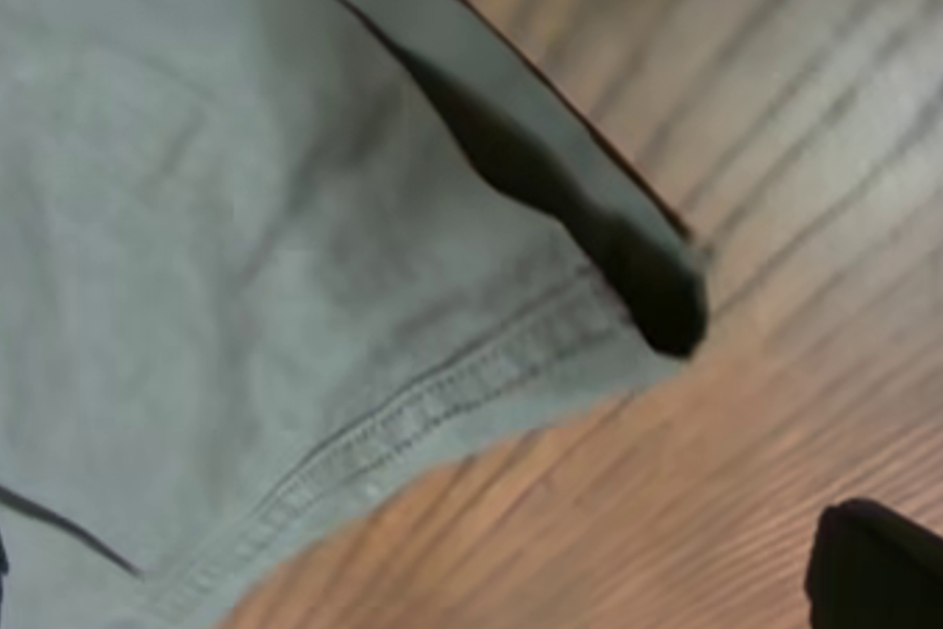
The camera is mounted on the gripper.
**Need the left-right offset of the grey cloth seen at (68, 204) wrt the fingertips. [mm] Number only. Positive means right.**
-66

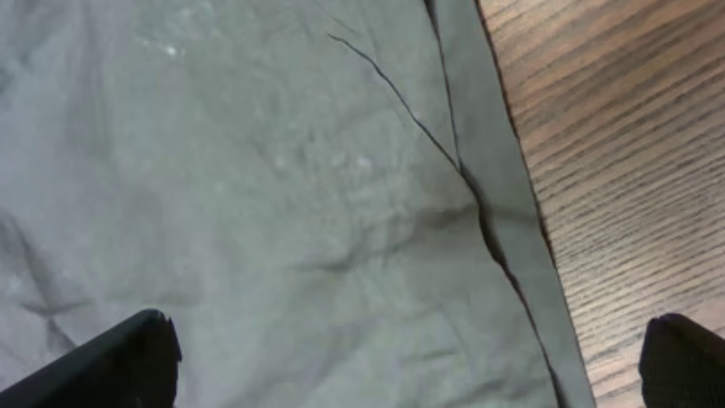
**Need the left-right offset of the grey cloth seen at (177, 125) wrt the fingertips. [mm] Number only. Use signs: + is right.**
-94

